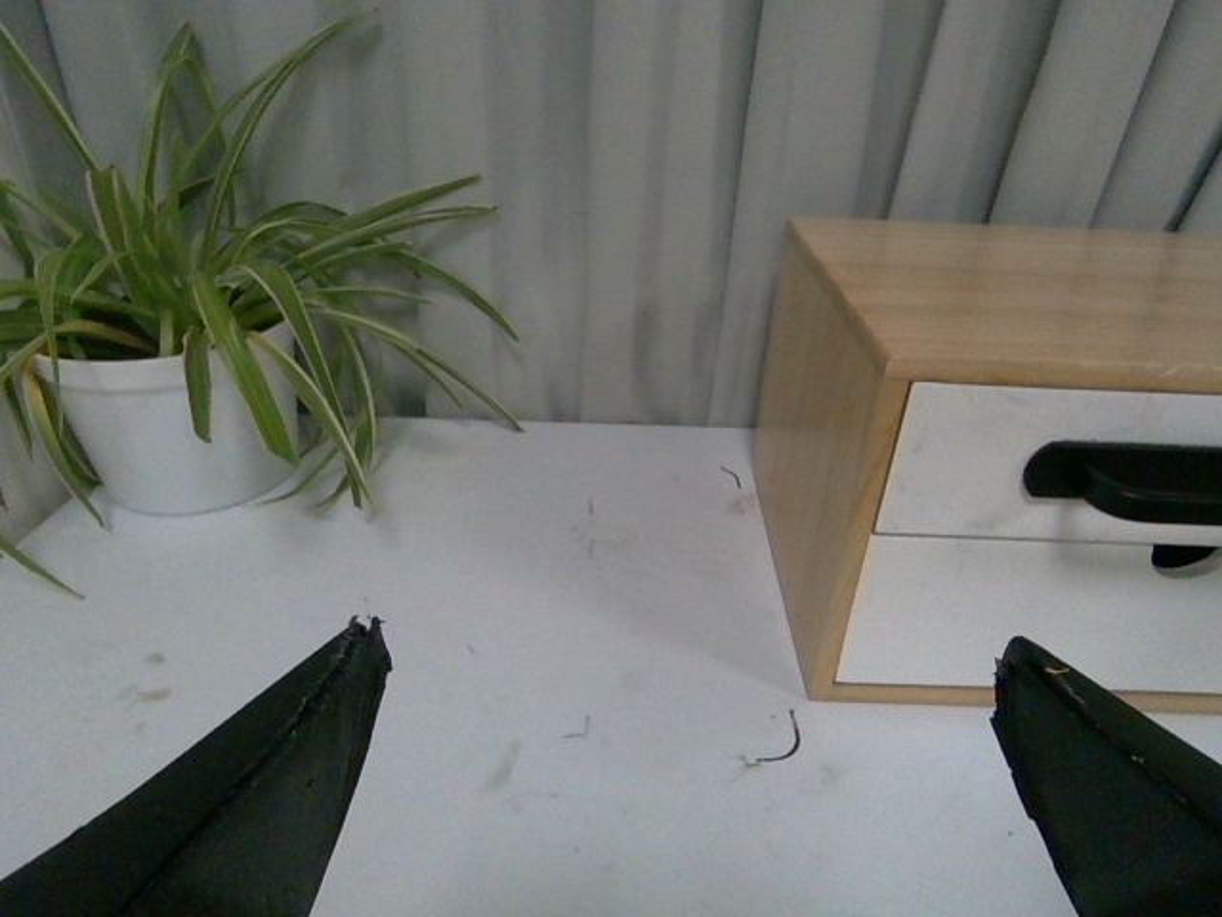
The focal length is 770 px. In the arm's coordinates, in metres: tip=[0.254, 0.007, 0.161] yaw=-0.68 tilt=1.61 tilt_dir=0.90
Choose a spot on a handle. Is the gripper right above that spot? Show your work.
Handle: at (1127, 480)
Where the gripper would land: below the image
Offset right in the image ≈ 0.218 m
Offset up in the image ≈ 0.209 m
Image right, in the arm's axes = (cos(yaw), sin(yaw)) = (cos(-0.68), sin(-0.68)) = (0.778, -0.629)
Image up, in the arm's axes = (-sin(yaw), cos(yaw)) = (0.629, 0.778)
Move = offset right · image right + offset up · image up = 0.218 · (0.778, -0.629) + 0.209 · (0.629, 0.778) = (0.301, 0.025) m
New position = tip + move = (0.254, 0.007) + (0.301, 0.025) = (0.555, 0.032) m
Length of the move = √(0.301² + 0.025²) = 0.302 m
Lined up (within 0.02 m)? 0.302 ≥ 0.02, so no
